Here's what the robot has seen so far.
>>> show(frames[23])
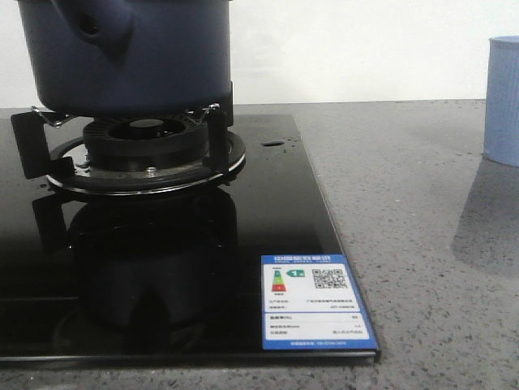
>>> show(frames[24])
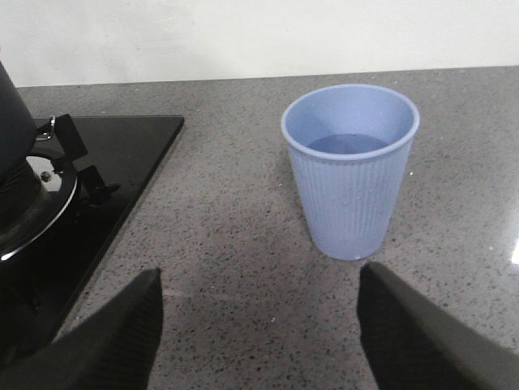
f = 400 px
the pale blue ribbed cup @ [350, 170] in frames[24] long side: 12 cm
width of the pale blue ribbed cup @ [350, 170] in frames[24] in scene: 7 cm
